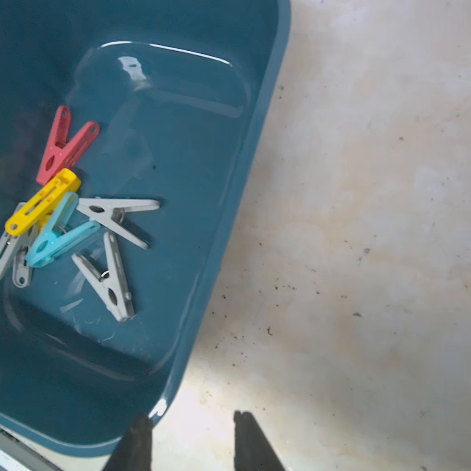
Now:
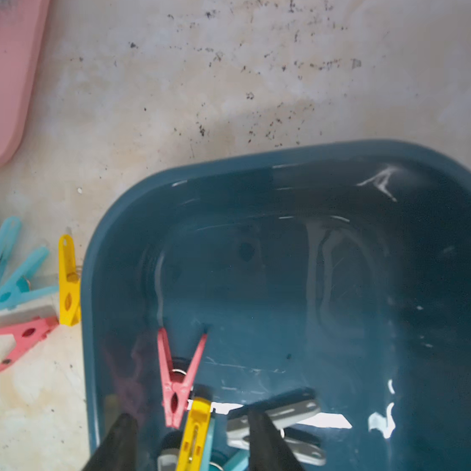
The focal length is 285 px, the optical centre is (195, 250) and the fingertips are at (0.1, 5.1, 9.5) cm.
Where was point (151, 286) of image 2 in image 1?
[70, 74]
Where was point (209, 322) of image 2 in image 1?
[106, 122]
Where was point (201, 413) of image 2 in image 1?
[66, 180]
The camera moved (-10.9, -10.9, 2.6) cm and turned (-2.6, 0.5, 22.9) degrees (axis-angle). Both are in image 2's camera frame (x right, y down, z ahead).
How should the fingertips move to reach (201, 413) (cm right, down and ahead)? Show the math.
Match in image 1: (66, 180)
Lens distortion: small, but non-square pixels can throw off triangulation
Depth ≈ 17.8 cm
Right of the camera ≈ 0.3 cm
Down from the camera ≈ 9.5 cm
Offset = (right, down, depth) - fingertips = (0.3, 9.5, 17.8) - (0.1, 5.1, 9.5) = (0.2, 4.4, 8.3) cm
Between the fingers? no
